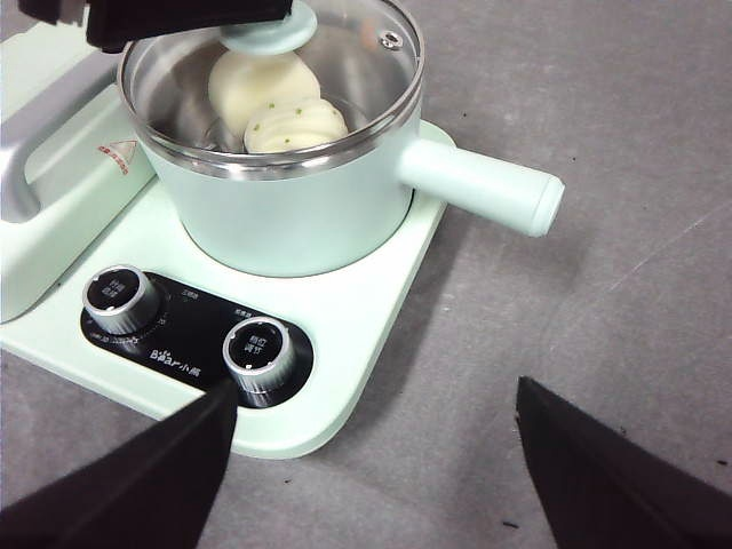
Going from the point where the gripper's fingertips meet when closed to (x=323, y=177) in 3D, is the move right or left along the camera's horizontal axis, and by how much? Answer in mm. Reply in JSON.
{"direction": "left", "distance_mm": 25}

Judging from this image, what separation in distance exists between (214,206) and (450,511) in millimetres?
202

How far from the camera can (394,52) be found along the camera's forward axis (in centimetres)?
28.3

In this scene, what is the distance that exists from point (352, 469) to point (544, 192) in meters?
0.18

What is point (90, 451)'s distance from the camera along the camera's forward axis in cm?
29.9

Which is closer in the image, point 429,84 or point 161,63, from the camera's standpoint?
point 161,63

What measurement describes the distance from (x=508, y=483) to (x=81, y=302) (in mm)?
258

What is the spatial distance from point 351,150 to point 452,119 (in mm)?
258

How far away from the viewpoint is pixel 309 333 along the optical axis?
27.8cm

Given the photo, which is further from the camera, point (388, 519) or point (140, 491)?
point (388, 519)

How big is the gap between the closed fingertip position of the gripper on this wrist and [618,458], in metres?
0.06

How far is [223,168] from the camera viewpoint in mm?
233

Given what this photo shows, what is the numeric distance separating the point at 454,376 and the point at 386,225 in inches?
4.11

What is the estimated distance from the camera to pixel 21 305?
28.3 cm

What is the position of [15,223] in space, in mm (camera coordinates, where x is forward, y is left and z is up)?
(282, 196, 27)

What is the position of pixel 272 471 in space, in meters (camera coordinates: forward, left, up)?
(0.291, 0.057, -0.112)

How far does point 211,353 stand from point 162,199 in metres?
0.12

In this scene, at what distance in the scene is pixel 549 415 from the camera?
10.0 centimetres

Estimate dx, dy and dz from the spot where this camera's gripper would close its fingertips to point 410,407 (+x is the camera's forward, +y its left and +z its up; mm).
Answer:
(188, -20, -52)

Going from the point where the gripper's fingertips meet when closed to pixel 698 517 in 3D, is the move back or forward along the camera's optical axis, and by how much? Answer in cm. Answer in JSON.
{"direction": "back", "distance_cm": 5.5}

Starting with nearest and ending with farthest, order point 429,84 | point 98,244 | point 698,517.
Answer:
point 698,517
point 98,244
point 429,84

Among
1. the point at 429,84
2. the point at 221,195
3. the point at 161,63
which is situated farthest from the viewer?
the point at 429,84

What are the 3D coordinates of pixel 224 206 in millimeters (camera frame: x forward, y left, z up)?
(256, 74, 33)

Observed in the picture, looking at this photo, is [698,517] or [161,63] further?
[161,63]

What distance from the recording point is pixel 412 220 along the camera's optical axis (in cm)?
32.5

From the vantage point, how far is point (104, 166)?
1.026 feet

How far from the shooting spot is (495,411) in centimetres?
30.9
